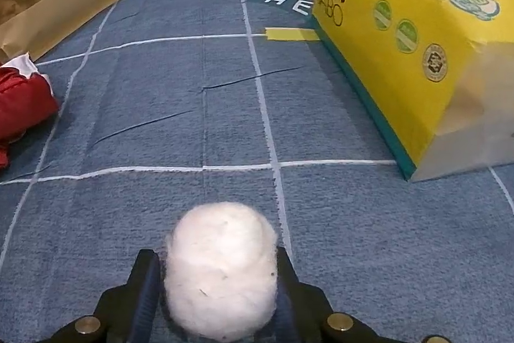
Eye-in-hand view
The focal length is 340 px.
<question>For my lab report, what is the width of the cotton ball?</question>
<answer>35 mm, roughly.</answer>
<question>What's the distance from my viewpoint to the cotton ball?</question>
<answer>I'd say 97 mm.</answer>
